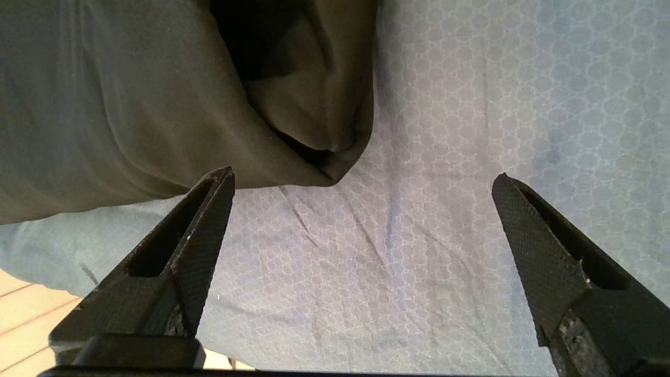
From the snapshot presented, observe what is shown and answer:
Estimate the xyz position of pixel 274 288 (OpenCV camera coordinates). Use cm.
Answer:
(-5.0, 8.0, 27.1)

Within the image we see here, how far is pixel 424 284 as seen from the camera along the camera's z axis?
210 millimetres

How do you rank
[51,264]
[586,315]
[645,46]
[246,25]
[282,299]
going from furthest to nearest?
[51,264]
[282,299]
[246,25]
[645,46]
[586,315]

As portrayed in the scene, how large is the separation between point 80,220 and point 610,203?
0.496 m

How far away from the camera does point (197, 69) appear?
0.155 m

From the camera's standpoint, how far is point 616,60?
13.9 cm

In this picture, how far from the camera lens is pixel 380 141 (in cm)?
19.7

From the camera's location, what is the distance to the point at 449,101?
174 mm

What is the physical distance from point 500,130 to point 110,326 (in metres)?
0.172

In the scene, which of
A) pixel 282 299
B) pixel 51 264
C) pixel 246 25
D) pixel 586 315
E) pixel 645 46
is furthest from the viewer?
pixel 51 264

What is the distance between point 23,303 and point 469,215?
155.2 cm

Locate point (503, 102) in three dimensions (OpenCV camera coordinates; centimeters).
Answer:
(8.2, -4.2, 16.4)

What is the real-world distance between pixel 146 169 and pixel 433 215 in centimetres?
16.8

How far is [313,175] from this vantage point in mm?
181

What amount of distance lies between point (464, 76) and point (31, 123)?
29.5 cm

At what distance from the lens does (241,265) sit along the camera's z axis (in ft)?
0.919

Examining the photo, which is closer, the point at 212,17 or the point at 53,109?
the point at 212,17

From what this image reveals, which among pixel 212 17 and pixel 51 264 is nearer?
pixel 212 17

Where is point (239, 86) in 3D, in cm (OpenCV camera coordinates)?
(-4.5, -4.8, 15.7)

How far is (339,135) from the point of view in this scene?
17.1 cm

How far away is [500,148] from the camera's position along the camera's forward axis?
6.70 inches

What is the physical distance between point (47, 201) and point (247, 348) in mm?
211

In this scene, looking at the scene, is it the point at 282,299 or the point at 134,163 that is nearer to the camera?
the point at 134,163
